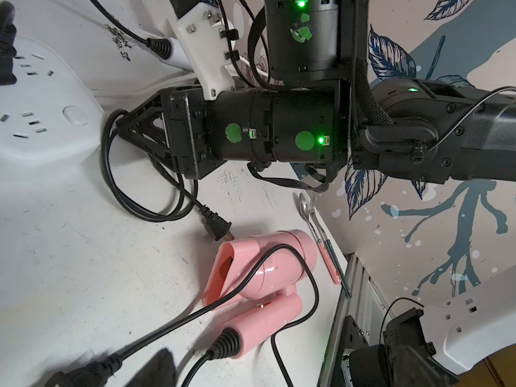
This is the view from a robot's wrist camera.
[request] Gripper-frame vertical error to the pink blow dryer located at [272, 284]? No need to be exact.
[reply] Down 5in
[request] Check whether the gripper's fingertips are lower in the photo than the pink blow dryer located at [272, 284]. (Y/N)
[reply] Y
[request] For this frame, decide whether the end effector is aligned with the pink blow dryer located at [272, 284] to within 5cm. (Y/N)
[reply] N
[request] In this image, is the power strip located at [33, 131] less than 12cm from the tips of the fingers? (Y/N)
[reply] N
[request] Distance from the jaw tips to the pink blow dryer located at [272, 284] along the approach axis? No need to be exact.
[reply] Roughly 7in
